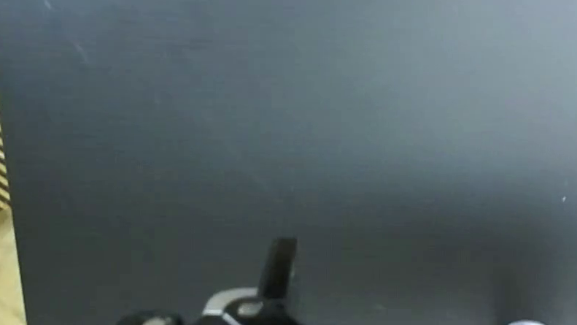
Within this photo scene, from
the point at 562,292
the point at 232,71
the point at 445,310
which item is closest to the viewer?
the point at 562,292

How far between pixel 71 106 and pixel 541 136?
0.454 meters

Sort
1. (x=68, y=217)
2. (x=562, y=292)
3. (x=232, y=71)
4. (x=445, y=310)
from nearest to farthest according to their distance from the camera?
(x=562, y=292), (x=445, y=310), (x=232, y=71), (x=68, y=217)

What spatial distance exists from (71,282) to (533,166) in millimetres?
505

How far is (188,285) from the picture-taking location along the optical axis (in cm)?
56.7

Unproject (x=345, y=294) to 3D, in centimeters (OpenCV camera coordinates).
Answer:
(5.5, 12.7, 50.5)

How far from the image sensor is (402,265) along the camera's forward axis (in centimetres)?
47.8

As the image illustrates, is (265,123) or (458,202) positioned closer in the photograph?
(458,202)

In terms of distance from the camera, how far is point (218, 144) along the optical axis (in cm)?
52.3

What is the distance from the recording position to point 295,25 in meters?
0.475

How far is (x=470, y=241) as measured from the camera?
0.451 meters

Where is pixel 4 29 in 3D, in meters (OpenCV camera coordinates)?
(-0.288, -0.134, 0.593)

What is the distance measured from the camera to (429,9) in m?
0.431

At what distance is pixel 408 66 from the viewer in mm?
444

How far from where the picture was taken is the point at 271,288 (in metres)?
0.125

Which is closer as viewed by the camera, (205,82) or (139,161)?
(205,82)

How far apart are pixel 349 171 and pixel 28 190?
1.202 feet

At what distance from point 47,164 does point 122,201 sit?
0.096 metres

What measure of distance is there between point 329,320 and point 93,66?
13.45 inches

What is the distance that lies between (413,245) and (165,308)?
28.3 cm

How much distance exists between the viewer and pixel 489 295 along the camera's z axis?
45.4 cm

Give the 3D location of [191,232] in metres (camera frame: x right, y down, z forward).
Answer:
(-0.097, 0.072, 0.553)
